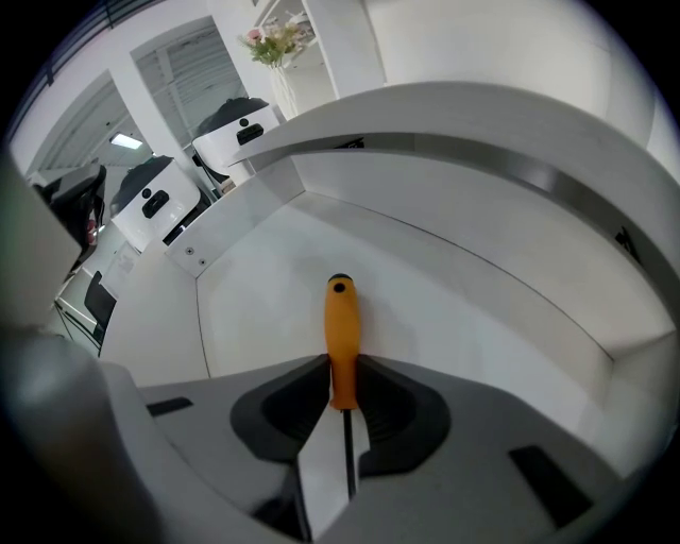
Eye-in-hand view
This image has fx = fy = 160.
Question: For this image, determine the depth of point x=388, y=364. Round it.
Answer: 9 centimeters

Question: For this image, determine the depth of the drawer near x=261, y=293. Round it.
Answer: 19 centimeters

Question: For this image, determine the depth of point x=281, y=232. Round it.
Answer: 25 centimeters

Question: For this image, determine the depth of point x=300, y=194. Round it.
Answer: 31 centimeters

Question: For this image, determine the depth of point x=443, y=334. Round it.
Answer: 11 centimeters

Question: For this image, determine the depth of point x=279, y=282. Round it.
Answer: 19 centimeters

